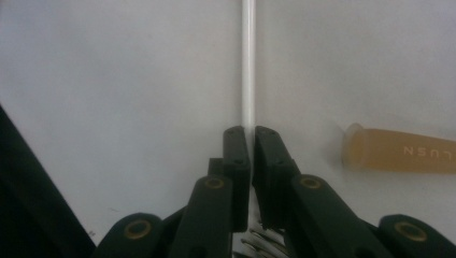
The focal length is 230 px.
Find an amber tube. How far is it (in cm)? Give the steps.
Pixel: (378, 149)
Endpoints: (398, 170), (400, 132)
Apparent size = √((400 - 398)² + (170 - 132)²) = 38 px
Real size ≈ 1.6 cm
Depth = focal length · real size / apparent size = 230 · 1.6 / 38 = 9.7 cm
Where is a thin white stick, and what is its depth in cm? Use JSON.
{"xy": [248, 83], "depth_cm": 11.8}
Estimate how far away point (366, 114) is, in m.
0.113
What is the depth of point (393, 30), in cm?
11.4
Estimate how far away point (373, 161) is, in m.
0.097
